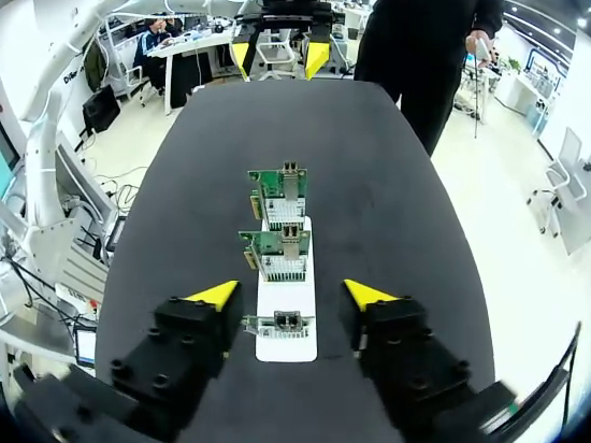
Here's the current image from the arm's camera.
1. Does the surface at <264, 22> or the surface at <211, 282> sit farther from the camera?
The surface at <211, 282> is further away.
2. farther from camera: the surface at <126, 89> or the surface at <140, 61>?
The surface at <126, 89> is deeper.
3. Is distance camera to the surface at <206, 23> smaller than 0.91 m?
No.
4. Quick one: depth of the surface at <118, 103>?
Estimated at 2.5 m.
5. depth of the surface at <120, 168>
Roughly 1.7 m from the viewpoint.
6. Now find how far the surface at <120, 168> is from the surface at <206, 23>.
approx 1.9 m
